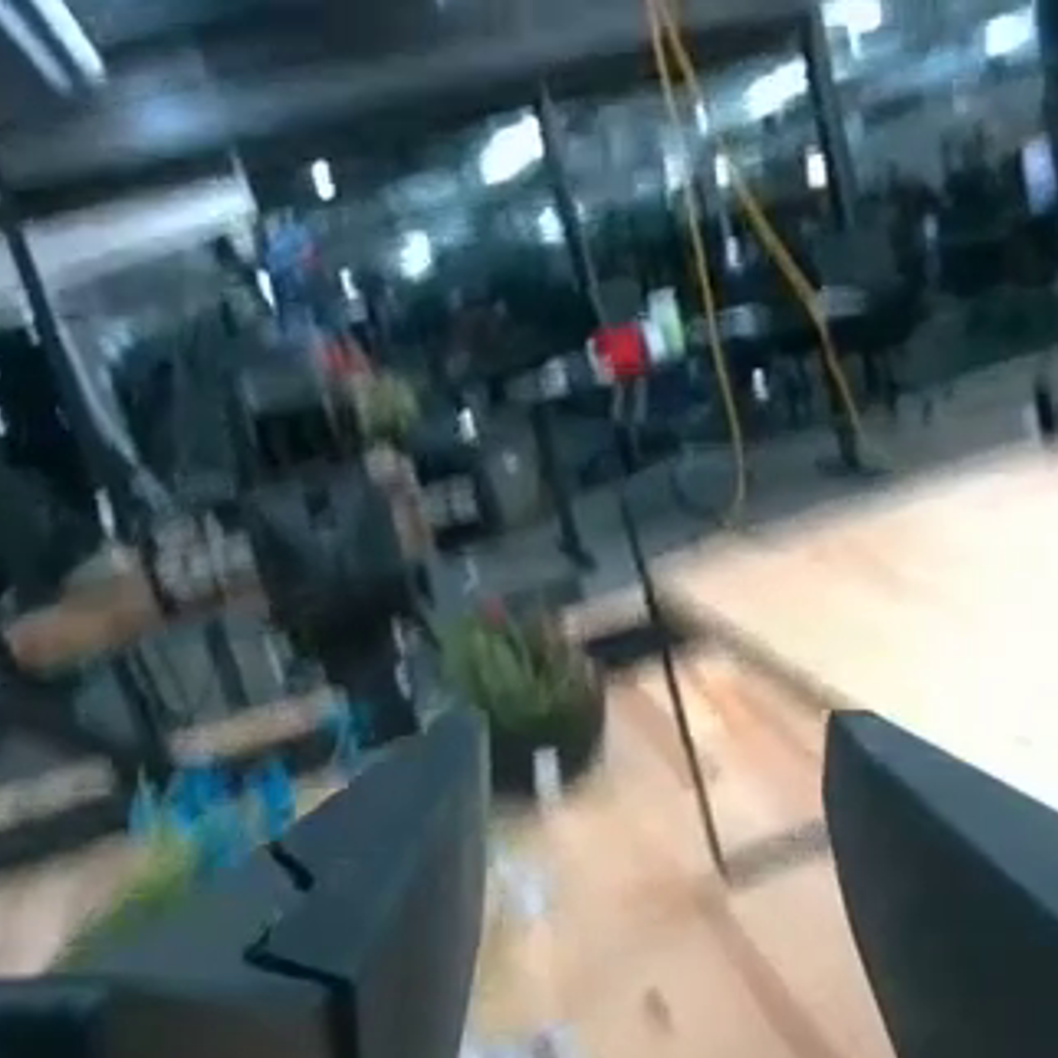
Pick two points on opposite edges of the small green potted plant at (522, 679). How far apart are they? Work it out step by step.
True size ≈ 10.8 cm
Endpoints: (490, 605), (567, 779)
Size in the image = sqrt((567 - 490)^2 + (779 - 605)^2) = 190 px
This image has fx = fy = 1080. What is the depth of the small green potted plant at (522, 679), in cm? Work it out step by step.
Depth = focal length * true size / size in the image = 1080 * 10.8 / 190 = 61.4 cm
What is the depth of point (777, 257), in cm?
447.0
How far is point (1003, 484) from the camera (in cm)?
42.6
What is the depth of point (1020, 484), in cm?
41.9
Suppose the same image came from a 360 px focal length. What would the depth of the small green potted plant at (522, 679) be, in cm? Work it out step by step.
Depth = focal length * true size / size in the image = 360 * 10.8 / 190 = 20.5 cm
